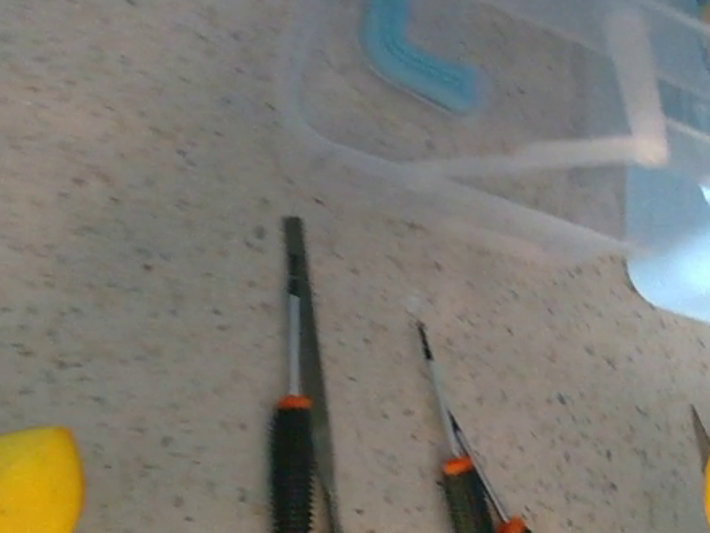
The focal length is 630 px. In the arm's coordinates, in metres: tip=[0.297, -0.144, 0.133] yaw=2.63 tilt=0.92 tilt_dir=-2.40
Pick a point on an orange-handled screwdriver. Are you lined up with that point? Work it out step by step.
Orange-handled screwdriver: at (291, 428)
Where the gripper would land if lowered vertically: (243, 477)
Offset right in the picture ~ 0.012 m
Offset up in the picture ~ 0.015 m
Picture right, in the arm's axes = (cos(yaw), sin(yaw)) = (cos(2.63), sin(2.63)) = (-0.872, 0.490)
Picture up, in the arm's axes = (-sin(yaw), cos(yaw)) = (-0.490, -0.872)
Move = offset right * picture right + offset up * picture up = 0.012 * (-0.872, 0.490) + 0.015 * (-0.490, -0.872) = (-0.018, -0.007) m
New position = tip + move = (0.297, -0.144) + (-0.018, -0.007) = (0.279, -0.151) m
Length of the move = sqrt((-0.018)**2 + (-0.007)**2) = 0.019 m
Lined up (within 0.02 m)? 0.019 < 0.02, so yes
